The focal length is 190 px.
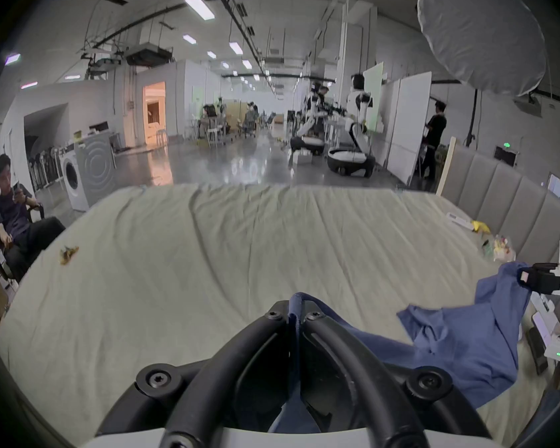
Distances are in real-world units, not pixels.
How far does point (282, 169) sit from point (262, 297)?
274.0 centimetres

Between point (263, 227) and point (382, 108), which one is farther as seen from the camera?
point (382, 108)

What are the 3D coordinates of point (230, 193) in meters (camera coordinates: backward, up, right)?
(-0.789, 0.129, -0.213)

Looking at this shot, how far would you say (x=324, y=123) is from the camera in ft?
11.857

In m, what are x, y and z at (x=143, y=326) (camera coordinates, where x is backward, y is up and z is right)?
(-0.272, -0.198, -0.269)

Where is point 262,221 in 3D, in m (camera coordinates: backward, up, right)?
(-0.609, 0.009, -0.057)

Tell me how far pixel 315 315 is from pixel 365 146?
3.013m

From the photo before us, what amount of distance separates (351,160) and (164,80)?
6846mm

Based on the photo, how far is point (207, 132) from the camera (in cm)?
446.5

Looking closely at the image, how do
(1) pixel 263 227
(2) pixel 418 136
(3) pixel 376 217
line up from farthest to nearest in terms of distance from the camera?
(2) pixel 418 136
(3) pixel 376 217
(1) pixel 263 227

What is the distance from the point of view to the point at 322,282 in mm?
400

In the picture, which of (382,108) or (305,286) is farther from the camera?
(382,108)

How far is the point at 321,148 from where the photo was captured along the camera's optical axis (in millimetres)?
3582

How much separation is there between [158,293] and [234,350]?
1.277 ft

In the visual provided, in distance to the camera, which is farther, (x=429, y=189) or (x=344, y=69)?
(x=344, y=69)

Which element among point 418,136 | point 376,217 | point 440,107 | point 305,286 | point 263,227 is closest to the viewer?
point 305,286

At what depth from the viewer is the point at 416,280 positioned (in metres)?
0.388

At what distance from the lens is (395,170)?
2.723 meters

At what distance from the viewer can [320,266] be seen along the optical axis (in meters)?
0.441

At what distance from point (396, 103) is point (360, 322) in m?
3.691

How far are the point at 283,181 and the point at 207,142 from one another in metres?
3.721

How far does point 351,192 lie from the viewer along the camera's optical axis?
2.804 feet

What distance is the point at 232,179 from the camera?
8.412 feet
